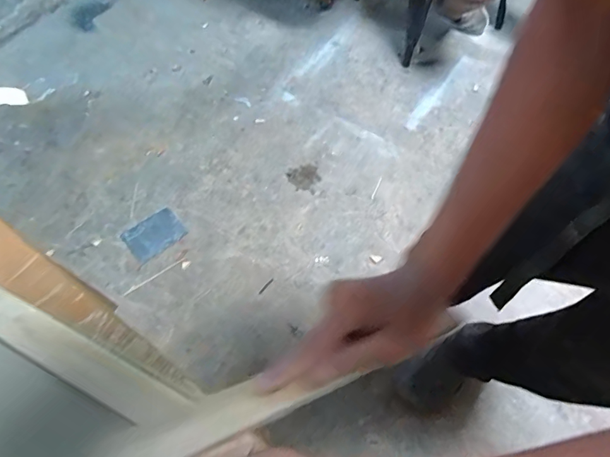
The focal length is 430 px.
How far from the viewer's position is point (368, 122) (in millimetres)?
1400

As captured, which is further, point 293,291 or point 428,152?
point 428,152

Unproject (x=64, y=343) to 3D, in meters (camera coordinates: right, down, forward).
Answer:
(-0.164, 0.079, 0.293)

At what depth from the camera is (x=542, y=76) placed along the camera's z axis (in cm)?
30.0

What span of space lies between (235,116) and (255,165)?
0.701ft

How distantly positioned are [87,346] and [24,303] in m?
0.058

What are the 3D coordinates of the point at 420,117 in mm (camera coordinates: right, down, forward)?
(379, -367, 1400)

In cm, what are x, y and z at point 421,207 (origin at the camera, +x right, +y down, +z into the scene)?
(34.2, -6.0, 124.9)

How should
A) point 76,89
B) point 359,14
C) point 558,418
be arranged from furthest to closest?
point 359,14 > point 76,89 > point 558,418

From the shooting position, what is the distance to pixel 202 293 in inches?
45.65

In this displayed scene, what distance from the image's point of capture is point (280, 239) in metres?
1.222

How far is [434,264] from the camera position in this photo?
0.316 meters

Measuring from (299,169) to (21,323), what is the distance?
108.1 cm

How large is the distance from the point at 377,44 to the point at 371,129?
1.288 ft

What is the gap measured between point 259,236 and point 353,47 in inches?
32.31

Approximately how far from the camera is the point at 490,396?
0.999m

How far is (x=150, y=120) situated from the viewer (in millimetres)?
1432

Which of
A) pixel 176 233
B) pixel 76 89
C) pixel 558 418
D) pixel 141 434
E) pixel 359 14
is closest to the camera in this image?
pixel 141 434

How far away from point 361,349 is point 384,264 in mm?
883

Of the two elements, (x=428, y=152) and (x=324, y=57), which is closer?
(x=428, y=152)

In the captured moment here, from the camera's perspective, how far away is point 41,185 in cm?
128.7

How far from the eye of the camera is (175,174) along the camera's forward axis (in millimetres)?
1335

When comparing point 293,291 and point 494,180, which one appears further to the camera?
point 293,291
